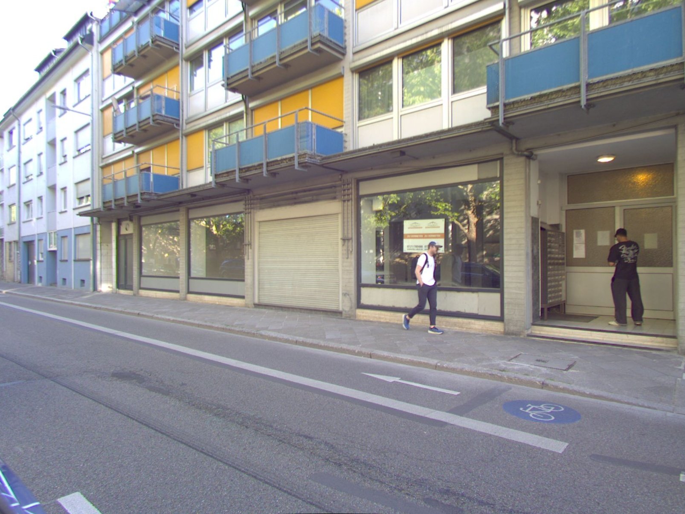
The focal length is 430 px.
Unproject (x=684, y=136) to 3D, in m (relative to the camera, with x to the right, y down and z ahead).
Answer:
(5.00, -1.71, 6.34)

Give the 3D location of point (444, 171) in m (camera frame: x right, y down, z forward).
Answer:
(2.13, -1.73, 8.96)

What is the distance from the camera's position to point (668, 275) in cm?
846

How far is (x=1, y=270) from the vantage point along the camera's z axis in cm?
3622

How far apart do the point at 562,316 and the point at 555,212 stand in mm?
2284

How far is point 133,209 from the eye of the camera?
55.7 feet

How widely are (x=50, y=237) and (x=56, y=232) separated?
86.0 inches

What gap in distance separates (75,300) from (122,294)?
6.17ft

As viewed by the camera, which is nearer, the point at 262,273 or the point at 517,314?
the point at 517,314

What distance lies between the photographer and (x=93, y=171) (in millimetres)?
21293

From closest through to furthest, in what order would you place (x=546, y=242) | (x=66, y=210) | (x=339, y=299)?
(x=546, y=242) → (x=339, y=299) → (x=66, y=210)

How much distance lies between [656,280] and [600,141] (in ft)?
10.7

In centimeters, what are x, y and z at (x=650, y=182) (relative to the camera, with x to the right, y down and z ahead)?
(616, -146, 866)

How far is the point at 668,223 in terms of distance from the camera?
8.49 metres

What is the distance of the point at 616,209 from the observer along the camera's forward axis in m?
8.98

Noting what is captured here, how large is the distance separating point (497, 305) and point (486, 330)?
521 mm

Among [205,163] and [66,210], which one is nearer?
[205,163]

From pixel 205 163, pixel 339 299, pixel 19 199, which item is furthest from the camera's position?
pixel 19 199

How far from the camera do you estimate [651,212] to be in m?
8.65

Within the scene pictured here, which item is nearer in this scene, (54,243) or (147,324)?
(147,324)

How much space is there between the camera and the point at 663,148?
7.77m

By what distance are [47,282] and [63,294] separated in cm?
753

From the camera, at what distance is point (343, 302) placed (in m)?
10.6
